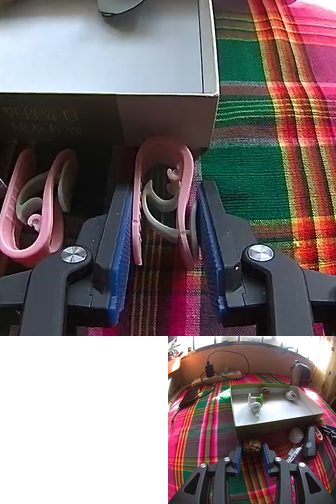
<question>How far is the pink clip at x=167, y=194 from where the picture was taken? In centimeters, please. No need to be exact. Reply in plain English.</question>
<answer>Depth: 12 cm.</answer>
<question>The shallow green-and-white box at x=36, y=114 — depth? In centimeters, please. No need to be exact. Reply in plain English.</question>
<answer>Estimated at 13 cm.</answer>
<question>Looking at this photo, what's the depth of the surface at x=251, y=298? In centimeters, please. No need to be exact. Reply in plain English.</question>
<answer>The surface at x=251, y=298 sits about 7 cm away.</answer>
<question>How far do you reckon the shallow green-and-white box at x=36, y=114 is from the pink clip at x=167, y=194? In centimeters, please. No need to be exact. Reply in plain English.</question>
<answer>About 6 cm apart.</answer>
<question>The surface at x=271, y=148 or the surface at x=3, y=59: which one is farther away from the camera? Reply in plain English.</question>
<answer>It would be the surface at x=3, y=59.</answer>
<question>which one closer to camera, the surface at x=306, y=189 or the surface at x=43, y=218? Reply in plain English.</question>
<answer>I'd say the surface at x=43, y=218.</answer>
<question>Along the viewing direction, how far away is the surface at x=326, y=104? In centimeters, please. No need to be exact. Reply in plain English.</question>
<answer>That's 16 cm.</answer>
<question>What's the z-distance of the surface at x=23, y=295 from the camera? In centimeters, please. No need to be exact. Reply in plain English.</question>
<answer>Its depth is about 7 cm.</answer>
